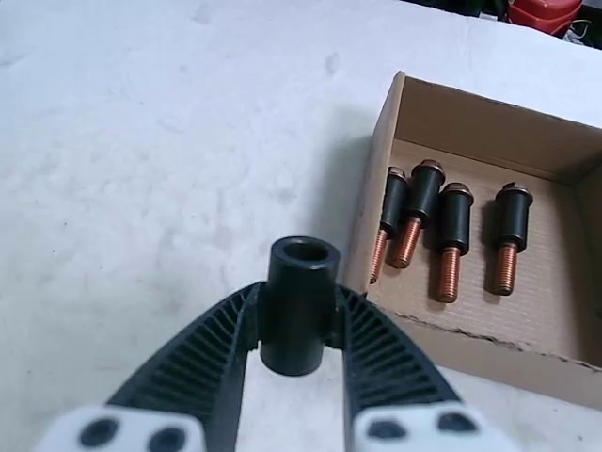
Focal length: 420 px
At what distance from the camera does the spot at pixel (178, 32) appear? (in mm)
321

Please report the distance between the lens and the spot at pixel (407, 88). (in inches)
10

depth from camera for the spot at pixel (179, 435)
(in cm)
7

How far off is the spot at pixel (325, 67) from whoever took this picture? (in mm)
321

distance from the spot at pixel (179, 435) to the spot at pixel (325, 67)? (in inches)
12

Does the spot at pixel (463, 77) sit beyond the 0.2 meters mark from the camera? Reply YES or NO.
YES

